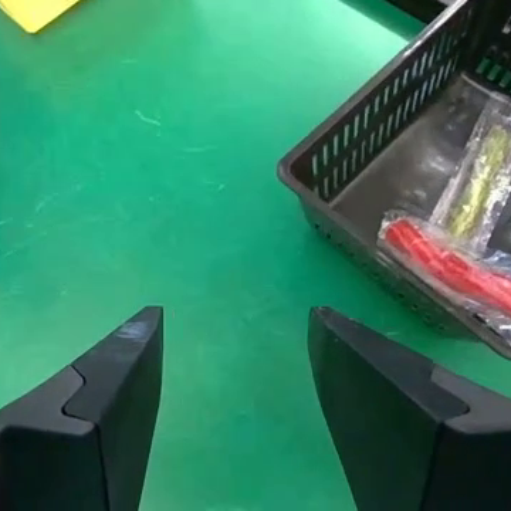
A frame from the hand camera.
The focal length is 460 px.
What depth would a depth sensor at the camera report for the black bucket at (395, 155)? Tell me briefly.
Close to 0.24 m.
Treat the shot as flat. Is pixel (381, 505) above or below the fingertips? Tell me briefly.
In the shot, pixel (381, 505) is below the fingertips.
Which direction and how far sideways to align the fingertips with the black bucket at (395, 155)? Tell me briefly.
It comes to 0.09 m to the right.
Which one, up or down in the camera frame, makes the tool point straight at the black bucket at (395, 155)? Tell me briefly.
The answer is up.
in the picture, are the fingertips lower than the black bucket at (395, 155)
Yes.
